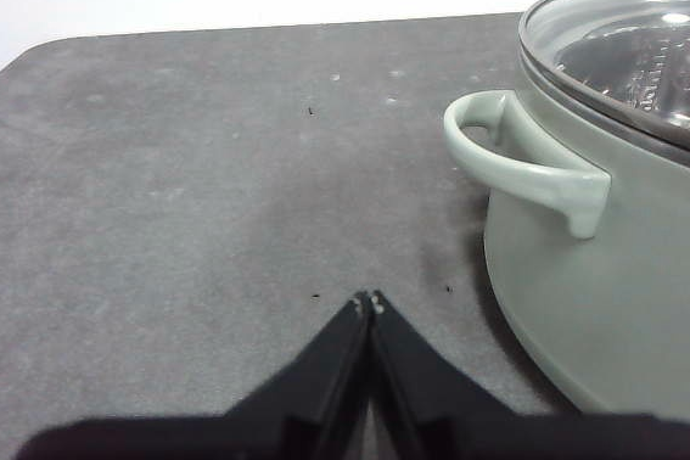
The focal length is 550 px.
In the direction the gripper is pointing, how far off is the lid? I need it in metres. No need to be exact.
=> Approximately 0.19 m
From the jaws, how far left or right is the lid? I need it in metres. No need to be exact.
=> Right 0.15 m
